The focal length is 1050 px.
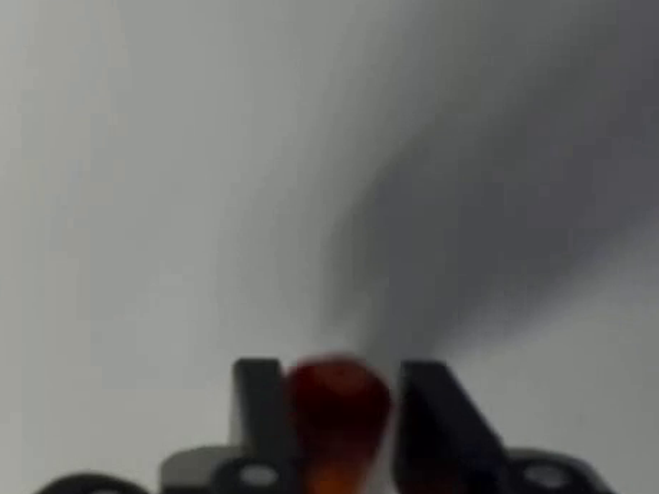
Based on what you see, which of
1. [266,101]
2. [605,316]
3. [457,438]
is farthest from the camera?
[605,316]

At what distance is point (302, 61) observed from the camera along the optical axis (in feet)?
0.604

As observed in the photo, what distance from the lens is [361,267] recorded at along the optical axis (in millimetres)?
201

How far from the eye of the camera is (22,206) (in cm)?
18.9

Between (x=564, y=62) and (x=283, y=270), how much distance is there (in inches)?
2.35

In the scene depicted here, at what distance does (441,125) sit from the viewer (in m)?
0.191

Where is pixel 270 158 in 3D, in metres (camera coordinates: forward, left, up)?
(0.190, 0.011, 0.016)

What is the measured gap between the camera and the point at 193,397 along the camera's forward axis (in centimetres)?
20.9

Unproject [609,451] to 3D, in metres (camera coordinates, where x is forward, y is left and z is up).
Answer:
(0.223, -0.055, -0.041)

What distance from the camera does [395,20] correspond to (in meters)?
0.183

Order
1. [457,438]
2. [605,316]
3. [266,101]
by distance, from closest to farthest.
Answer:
1. [457,438]
2. [266,101]
3. [605,316]

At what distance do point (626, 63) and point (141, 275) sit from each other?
0.300ft

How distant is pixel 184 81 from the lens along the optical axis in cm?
18.3

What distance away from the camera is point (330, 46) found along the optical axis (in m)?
0.183

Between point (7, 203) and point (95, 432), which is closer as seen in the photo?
point (7, 203)

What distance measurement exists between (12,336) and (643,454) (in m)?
0.129

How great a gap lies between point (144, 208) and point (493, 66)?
0.214 feet

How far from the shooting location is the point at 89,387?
0.676 feet

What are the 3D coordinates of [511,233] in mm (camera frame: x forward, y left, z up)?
(201, -32, 2)

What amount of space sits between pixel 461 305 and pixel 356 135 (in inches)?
1.57

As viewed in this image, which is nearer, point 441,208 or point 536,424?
point 441,208

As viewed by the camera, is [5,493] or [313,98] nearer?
[313,98]

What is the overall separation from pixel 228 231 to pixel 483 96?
0.164 feet
